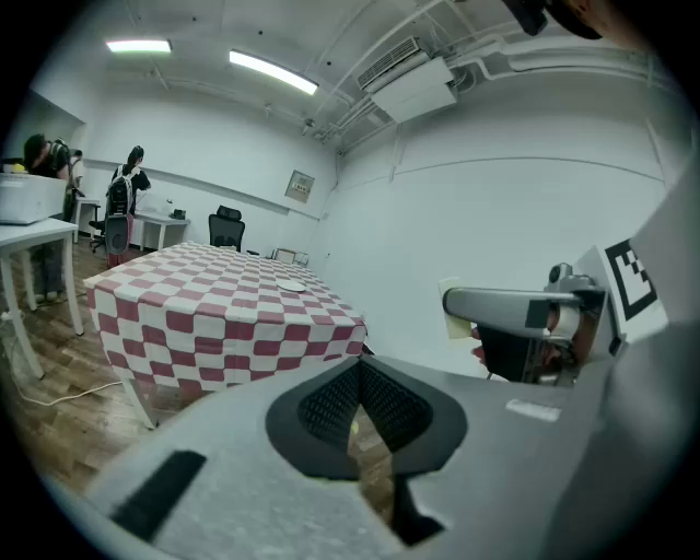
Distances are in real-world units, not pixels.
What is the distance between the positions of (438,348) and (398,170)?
202.9cm

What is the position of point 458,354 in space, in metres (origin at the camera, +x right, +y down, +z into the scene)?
(0.770, 0.564, 1.023)

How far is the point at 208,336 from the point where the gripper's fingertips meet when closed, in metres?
0.500

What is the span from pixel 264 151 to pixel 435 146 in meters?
2.839

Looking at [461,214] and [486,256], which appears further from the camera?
[461,214]

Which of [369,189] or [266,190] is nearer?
[369,189]

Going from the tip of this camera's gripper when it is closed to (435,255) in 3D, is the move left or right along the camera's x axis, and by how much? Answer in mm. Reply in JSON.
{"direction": "right", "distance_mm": 701}

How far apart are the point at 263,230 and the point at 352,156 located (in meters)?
2.276

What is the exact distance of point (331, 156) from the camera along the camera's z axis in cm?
304.5

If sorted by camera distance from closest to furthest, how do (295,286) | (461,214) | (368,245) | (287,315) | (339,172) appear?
(287,315) < (295,286) < (461,214) < (368,245) < (339,172)

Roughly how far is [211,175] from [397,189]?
10.029 feet

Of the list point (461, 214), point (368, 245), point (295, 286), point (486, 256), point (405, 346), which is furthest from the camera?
point (368, 245)

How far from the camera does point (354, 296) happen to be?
208.7 centimetres

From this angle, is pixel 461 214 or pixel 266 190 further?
pixel 266 190

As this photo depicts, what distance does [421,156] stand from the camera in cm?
156.4

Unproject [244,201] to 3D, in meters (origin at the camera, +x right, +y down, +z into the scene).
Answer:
(-1.999, -1.402, 2.573)

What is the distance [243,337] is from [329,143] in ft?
12.607

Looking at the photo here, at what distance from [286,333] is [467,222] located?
1429mm

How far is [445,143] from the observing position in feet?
4.328

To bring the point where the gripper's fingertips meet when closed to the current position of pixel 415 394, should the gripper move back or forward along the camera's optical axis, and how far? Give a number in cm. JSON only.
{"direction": "back", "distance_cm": 4.0}

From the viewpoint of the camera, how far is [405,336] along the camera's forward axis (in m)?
1.422

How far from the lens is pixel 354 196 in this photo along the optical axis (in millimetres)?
2522

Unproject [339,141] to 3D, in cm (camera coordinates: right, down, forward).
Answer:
(-27.0, -273.4, 276.3)

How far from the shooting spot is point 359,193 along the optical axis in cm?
243.1

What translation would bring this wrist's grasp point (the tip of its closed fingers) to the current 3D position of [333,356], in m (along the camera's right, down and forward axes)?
(-0.088, 0.259, 0.511)

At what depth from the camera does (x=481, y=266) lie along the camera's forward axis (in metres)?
1.010

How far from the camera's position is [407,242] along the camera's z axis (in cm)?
158.5
